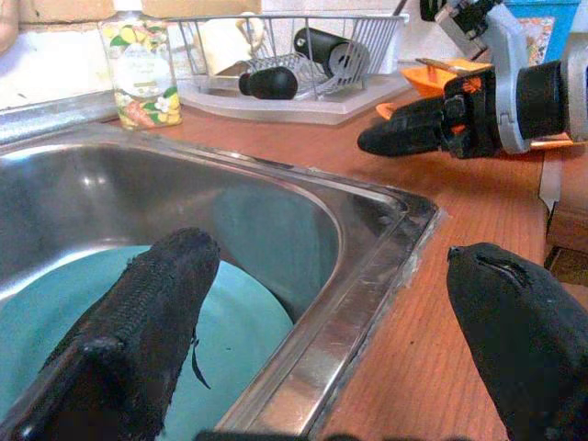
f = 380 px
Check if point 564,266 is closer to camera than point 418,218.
Nope.
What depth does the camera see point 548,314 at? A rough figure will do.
0.07 m.
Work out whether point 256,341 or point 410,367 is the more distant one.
Point 256,341.
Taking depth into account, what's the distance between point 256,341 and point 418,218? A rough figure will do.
0.18 m.
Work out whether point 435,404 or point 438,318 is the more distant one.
Point 438,318.
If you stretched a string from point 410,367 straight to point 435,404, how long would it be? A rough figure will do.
0.02 m.
